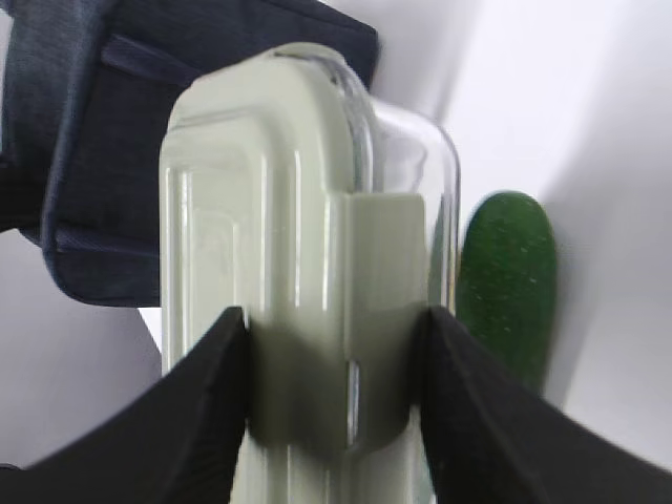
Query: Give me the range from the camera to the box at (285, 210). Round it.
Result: I'd estimate 10 centimetres.
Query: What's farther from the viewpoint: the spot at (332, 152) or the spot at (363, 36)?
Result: The spot at (363, 36), it's more distant.
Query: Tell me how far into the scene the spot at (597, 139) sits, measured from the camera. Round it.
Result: The spot at (597, 139) sits about 22 centimetres away.
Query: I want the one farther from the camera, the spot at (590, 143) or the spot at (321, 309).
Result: It's the spot at (590, 143).
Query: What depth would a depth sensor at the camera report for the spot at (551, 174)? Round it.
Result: Around 24 centimetres.
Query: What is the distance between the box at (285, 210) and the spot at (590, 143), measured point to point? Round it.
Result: ~17 centimetres
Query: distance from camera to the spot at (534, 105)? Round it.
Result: Around 25 centimetres.
